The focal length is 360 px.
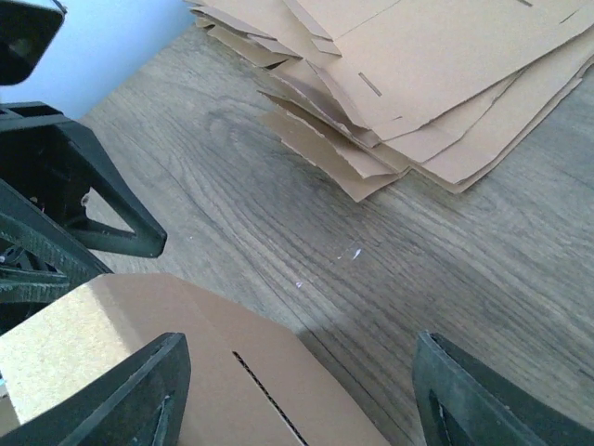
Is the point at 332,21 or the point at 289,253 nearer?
the point at 289,253

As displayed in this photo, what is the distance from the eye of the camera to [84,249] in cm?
14.3

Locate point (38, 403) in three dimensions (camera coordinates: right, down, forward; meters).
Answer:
(-0.066, 0.047, 0.093)

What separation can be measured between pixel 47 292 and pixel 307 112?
30.7 centimetres

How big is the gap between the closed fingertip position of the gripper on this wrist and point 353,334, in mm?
236

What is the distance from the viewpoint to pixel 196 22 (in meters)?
0.594

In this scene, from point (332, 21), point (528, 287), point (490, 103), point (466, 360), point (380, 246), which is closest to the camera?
point (466, 360)

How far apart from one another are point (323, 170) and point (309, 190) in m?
0.039

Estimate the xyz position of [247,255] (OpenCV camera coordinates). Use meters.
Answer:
(-0.051, 0.034, 0.384)

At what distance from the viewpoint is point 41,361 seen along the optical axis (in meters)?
0.099

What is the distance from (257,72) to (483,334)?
426 mm

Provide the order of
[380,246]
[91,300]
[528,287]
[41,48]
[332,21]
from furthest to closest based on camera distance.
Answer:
[332,21], [380,246], [528,287], [41,48], [91,300]

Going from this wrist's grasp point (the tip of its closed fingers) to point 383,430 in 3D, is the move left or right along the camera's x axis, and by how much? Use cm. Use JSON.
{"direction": "right", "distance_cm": 6.7}

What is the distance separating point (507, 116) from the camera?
1.179ft

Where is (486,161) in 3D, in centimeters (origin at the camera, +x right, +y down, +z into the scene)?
(18.1, -5.8, 34.1)

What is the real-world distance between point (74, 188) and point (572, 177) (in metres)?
0.391

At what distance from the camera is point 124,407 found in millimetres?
65

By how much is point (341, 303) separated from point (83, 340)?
25.6cm

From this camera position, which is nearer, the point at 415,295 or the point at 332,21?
the point at 415,295

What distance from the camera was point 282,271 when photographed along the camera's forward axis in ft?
1.192

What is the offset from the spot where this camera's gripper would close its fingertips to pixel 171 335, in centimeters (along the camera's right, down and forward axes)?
(-3.3, -0.6, -0.5)

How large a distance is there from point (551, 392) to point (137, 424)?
299mm

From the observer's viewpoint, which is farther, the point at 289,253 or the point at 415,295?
the point at 289,253

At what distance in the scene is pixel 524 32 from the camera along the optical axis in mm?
391

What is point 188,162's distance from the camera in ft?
1.541

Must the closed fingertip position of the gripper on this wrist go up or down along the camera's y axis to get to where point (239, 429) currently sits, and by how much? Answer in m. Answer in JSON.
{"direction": "down", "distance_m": 0.025}

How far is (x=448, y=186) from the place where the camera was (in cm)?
33.0
